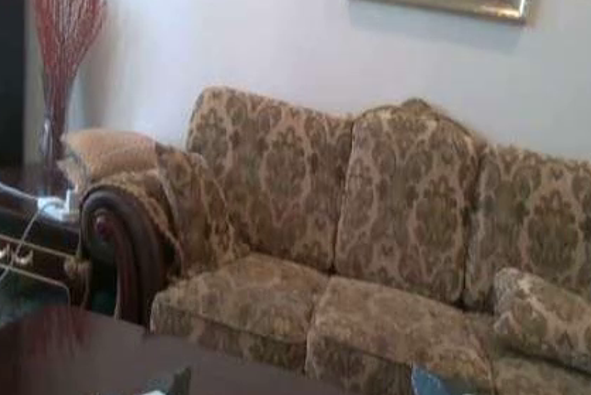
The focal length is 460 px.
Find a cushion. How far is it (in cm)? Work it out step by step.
Location: (413, 164)
Endpoints: (345, 190), (469, 206)
Size in pixels = sqrt((469 - 345)^2 + (206 - 190)^2) = 125 px
Real size: about 52.0 cm
Depth = focal length * real size / size in pixels = 460 * 52.0 / 125 = 191.4 cm
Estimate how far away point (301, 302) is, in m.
1.630
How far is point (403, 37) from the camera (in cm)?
219.1
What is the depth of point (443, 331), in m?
1.543
